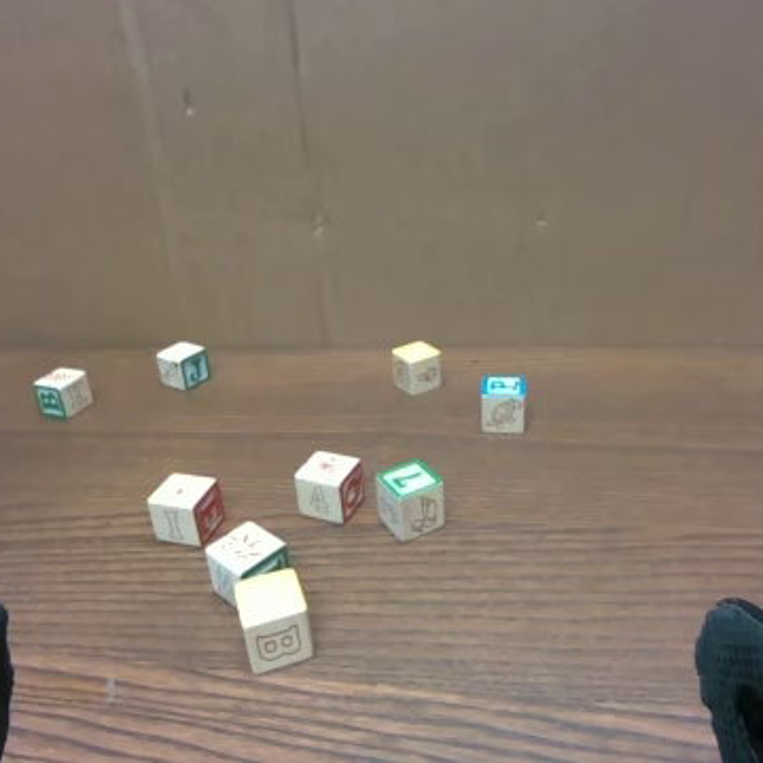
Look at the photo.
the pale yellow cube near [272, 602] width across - 3.0 cm
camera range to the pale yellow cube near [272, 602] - 31.3 cm
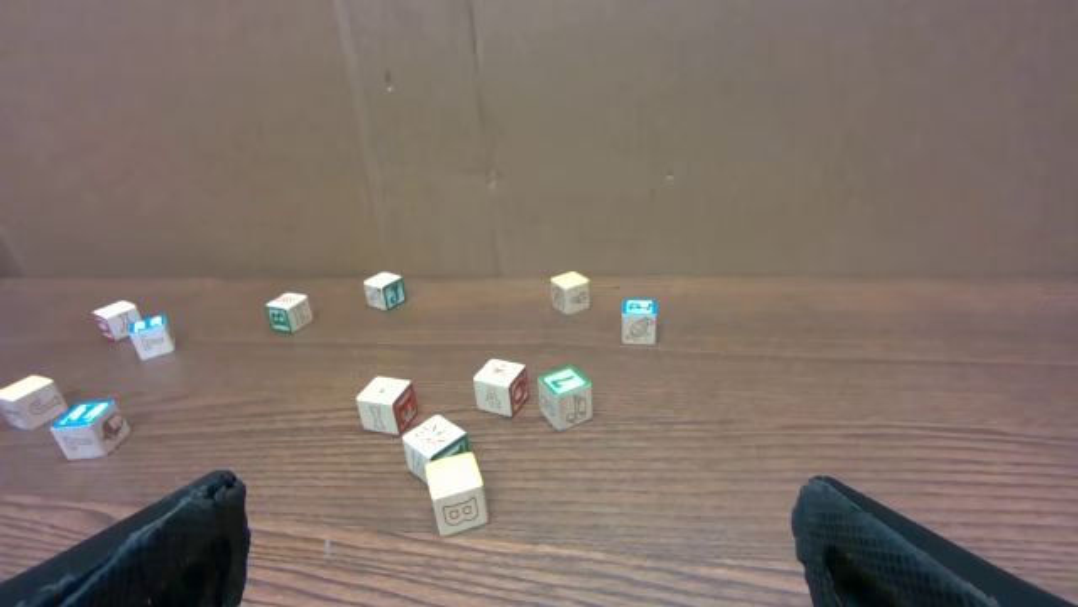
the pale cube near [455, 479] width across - 2.9 cm
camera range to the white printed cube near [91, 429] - 39.1 cm
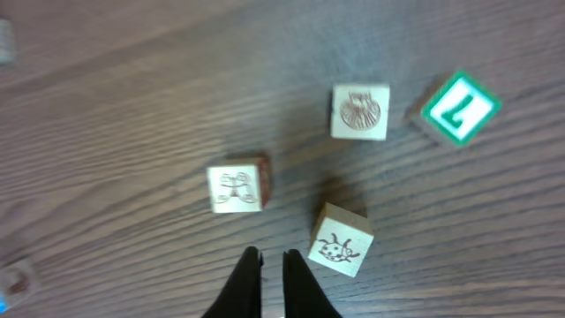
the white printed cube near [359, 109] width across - 2.9 cm
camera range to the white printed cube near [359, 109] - 15.6 cm
